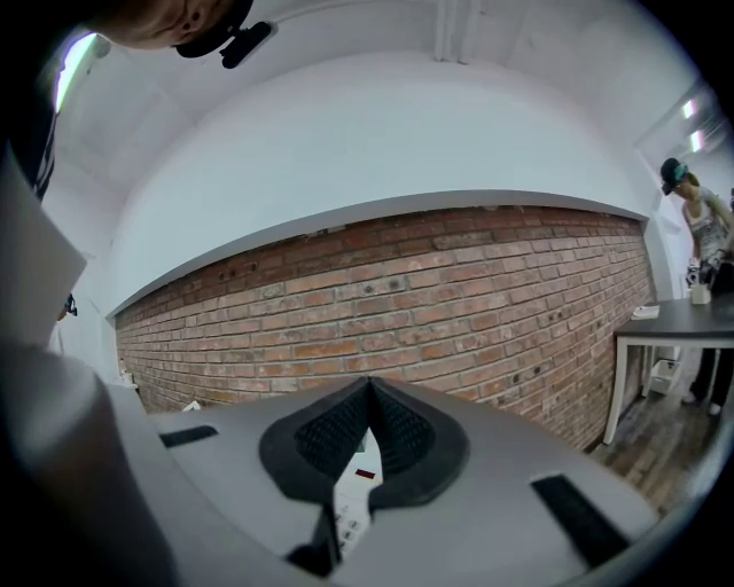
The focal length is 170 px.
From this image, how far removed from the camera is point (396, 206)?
0.510 metres

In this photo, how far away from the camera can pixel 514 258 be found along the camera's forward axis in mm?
544

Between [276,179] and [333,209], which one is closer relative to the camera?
[333,209]

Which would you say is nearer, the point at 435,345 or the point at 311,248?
the point at 435,345

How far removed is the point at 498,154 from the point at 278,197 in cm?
82.5

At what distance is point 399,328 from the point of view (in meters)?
0.554

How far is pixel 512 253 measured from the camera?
0.548m

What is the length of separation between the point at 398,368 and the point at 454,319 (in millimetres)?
247

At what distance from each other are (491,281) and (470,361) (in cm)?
29.1

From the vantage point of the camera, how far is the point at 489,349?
1.685 ft

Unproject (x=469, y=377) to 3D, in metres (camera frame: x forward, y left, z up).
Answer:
(0.508, -0.344, -0.288)

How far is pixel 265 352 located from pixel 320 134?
886 mm

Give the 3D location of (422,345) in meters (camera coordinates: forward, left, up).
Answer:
(0.539, -0.177, -0.172)

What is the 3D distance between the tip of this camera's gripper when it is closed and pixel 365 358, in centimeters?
47.2

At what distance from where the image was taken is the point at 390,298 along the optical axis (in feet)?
1.866

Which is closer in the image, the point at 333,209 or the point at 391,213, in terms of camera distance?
the point at 333,209

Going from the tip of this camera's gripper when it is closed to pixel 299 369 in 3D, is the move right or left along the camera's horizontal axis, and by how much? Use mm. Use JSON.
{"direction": "left", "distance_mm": 236}

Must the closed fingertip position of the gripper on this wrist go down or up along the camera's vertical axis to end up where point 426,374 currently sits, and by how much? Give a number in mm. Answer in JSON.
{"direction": "down", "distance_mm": 214}

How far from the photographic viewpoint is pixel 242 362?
0.588m

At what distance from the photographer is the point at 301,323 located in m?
0.585

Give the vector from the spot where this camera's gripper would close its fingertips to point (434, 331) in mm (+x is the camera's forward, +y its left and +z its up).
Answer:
(434, -222, -74)

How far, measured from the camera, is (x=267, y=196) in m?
0.514

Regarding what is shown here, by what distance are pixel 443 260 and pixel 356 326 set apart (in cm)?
37.4

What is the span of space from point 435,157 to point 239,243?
0.748 m

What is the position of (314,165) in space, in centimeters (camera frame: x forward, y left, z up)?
(51.2, 18.7, 44.6)
